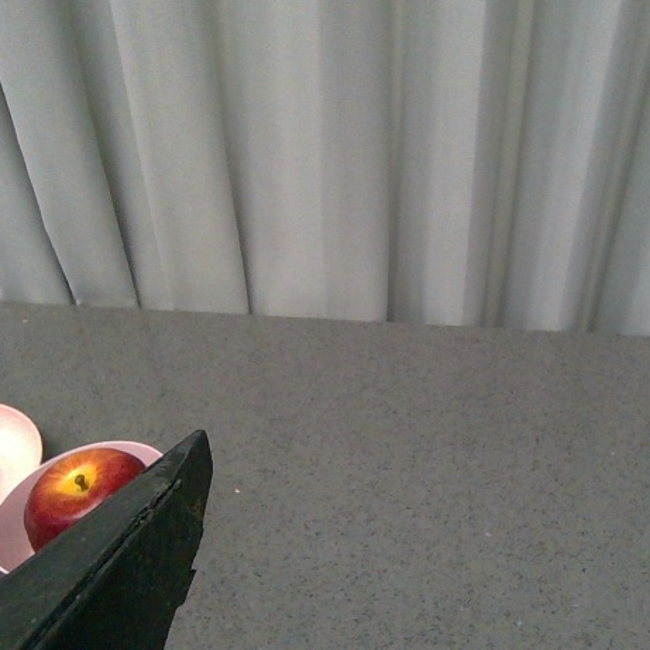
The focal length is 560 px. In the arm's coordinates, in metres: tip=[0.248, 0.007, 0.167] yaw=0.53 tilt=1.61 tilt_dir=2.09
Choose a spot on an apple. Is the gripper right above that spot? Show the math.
Apple: pixel (83, 477)
Spot straight below the gripper: below the image
Offset right in the image: about -0.200 m
Offset up in the image: about 0.185 m
Image right, in the arm's axes = (cos(yaw), sin(yaw)) = (cos(0.53), sin(0.53)) = (0.863, 0.506)
Image up, in the arm's axes = (-sin(yaw), cos(yaw)) = (-0.506, 0.863)
Move = offset right * image right + offset up * image up = -0.200 * (0.863, 0.506) + 0.185 * (-0.506, 0.863) = (-0.266, 0.058) m
New position = tip + move = (0.248, 0.007) + (-0.266, 0.058) = (-0.018, 0.065) m
Length of the move = sqrt((-0.266)^2 + 0.058^2) = 0.272 m
Lined up (within 0.02 m)? 0.272 >= 0.02, so no
